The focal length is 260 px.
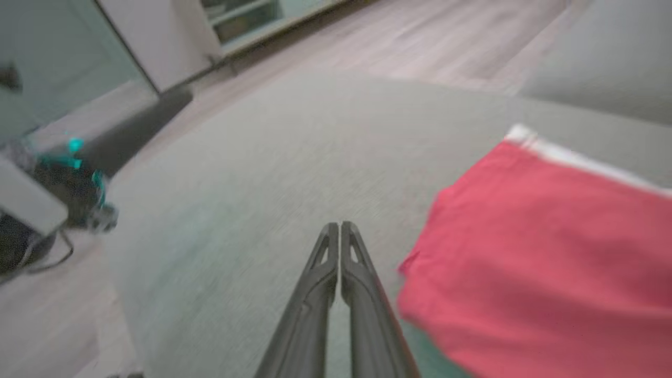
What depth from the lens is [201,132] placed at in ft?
1.531

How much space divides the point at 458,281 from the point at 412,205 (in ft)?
0.318

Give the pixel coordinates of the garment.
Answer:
[535,262]

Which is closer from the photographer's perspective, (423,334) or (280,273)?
(423,334)

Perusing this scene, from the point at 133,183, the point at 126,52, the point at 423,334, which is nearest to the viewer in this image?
the point at 423,334

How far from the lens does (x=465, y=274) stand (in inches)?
5.74

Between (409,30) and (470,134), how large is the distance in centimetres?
172.8

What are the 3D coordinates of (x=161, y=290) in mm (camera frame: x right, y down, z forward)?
(-179, 82, 261)

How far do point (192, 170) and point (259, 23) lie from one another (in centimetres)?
194.7

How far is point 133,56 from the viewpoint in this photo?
5.244 feet

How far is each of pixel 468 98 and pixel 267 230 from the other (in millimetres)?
305

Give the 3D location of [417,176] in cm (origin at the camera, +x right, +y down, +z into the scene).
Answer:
(7.9, -3.3, 25.3)

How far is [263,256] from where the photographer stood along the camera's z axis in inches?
9.59

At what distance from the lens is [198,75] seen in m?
1.897

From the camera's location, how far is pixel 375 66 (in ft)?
4.469

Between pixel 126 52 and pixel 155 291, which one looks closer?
pixel 155 291

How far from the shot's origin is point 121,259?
1.012 ft

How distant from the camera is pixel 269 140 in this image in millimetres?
373
